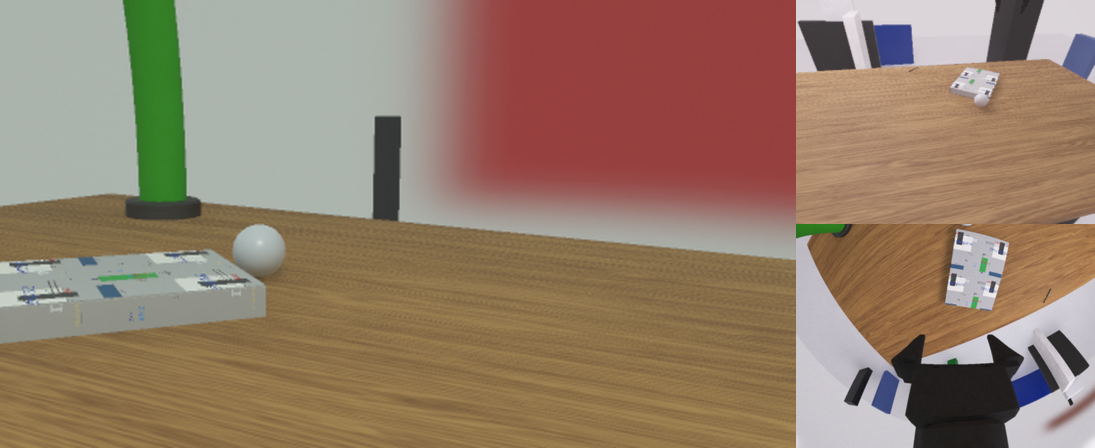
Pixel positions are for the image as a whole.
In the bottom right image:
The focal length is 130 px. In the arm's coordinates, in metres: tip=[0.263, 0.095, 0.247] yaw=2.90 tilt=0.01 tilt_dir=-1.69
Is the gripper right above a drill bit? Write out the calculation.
Drill bit: pixel (1047, 295)
Going straight down, the gripper lands at: (950, 282)
Gap right in the picture ≈ 0.348 m
Gap up in the picture ≈ -0.021 m
Picture right, in the arm's axes = (cos(yaw), sin(yaw)) = (cos(2.90), sin(2.90)) = (-0.971, 0.239)
Picture up, in the arm's axes = (-sin(yaw), cos(yaw)) = (-0.239, -0.971)
Move = gap right × picture right + gap up × picture up = 0.348 × (-0.971, 0.239) + (-0.021) × (-0.239, -0.971) = (-0.333, 0.104) m
Goal = tip + move = (0.263, 0.095) + (-0.333, 0.104) = (-0.070, 0.199) m
Distance to move = √((-0.333)² + 0.104²) = 0.349 m
Lined up (within 0.02 m)? 0.349 ≥ 0.02, so no
